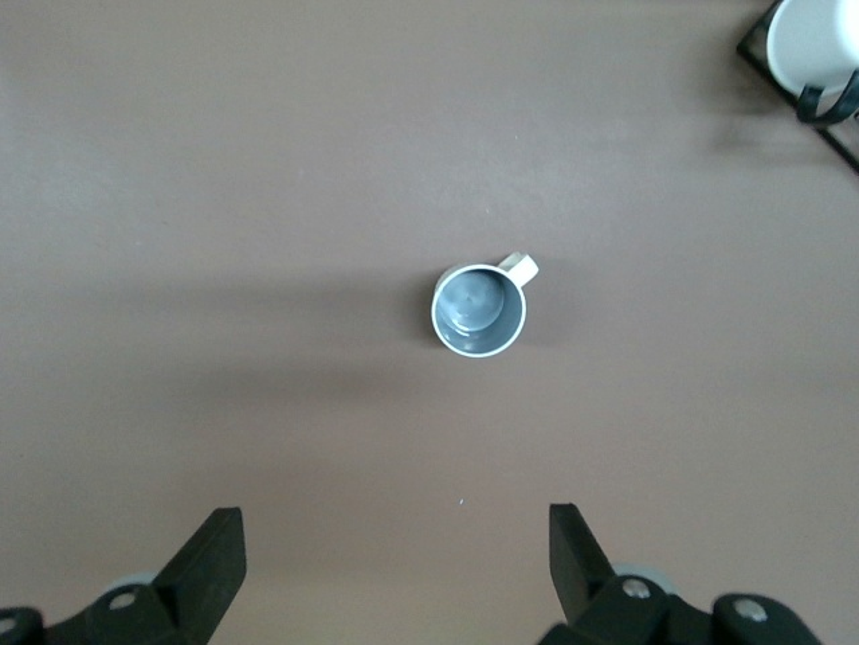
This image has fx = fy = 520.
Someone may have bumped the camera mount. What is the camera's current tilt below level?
80 degrees

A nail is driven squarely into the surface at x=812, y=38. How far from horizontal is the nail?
3 degrees

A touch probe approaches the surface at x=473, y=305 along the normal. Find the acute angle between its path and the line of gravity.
4 degrees

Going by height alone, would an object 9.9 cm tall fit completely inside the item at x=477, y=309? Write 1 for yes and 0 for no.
0

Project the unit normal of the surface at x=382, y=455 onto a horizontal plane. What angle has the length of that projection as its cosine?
90 degrees

